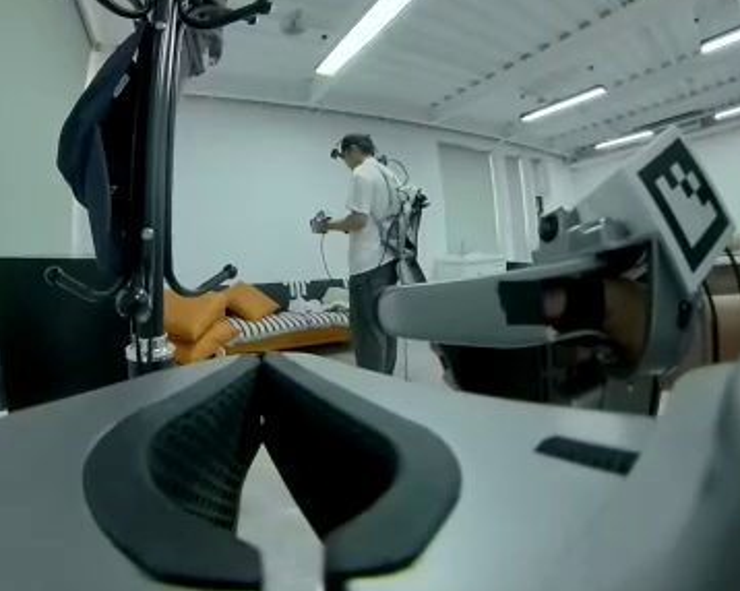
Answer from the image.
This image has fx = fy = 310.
### Camera distance of the spot at (193, 135)? (Unit: m)
2.29

### Camera distance of the spot at (160, 211)? (Unit: m)
0.25

### Camera distance of the spot at (519, 203)? (Unit: m)
4.51

### Camera distance of the spot at (443, 275)? (Unit: m)
3.85

### Camera distance of the spot at (284, 220)? (Unit: m)
2.94

